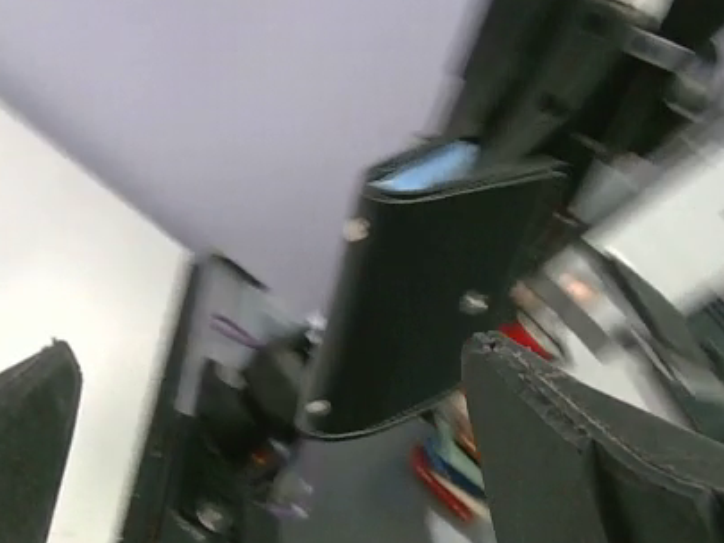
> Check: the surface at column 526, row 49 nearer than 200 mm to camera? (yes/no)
no
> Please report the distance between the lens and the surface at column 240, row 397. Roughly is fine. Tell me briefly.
The surface at column 240, row 397 sits about 634 mm away.
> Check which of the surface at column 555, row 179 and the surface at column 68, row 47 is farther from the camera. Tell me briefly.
The surface at column 68, row 47, it's more distant.
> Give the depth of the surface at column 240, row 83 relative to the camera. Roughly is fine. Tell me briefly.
Maybe 780 mm.
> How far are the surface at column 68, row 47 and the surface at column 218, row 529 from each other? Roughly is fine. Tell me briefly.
That's roughly 533 mm.
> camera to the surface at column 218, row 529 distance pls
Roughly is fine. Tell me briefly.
About 585 mm from the camera.
